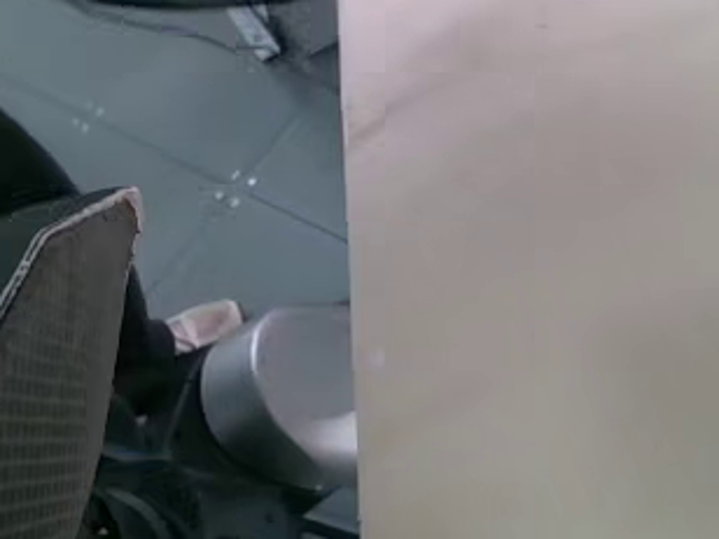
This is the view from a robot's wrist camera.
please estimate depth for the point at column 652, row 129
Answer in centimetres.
about 26.3 centimetres

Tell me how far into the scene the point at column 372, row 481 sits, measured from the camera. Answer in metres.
about 0.251 metres

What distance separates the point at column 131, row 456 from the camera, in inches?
about 15.0 inches

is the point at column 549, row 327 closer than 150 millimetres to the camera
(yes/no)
no

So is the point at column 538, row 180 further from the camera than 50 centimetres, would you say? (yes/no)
no

